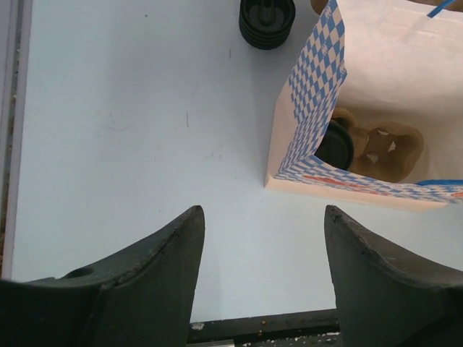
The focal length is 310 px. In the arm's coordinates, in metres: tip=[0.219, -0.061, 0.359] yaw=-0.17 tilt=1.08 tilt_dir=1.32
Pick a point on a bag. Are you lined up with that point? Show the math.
Bag: pixel (415, 64)
Going straight down, the gripper lands at: (233, 228)
Error right in the image ≈ 0.198 m
Error up in the image ≈ 0.183 m
Image right, in the arm's axes = (cos(yaw), sin(yaw)) = (cos(-0.17), sin(-0.17)) = (0.986, -0.169)
Image up, in the arm's axes = (-sin(yaw), cos(yaw)) = (0.169, 0.986)
Move = error right * image right + error up * image up = 0.198 * (0.986, -0.169) + 0.183 * (0.169, 0.986) = (0.226, 0.147) m
New position = tip + move = (0.219, -0.061) + (0.226, 0.147) = (0.445, 0.086) m
Length of the move = sqrt(0.226^2 + 0.147^2) = 0.270 m
Lined up (within 0.02 m)? 0.270 >= 0.02, so no
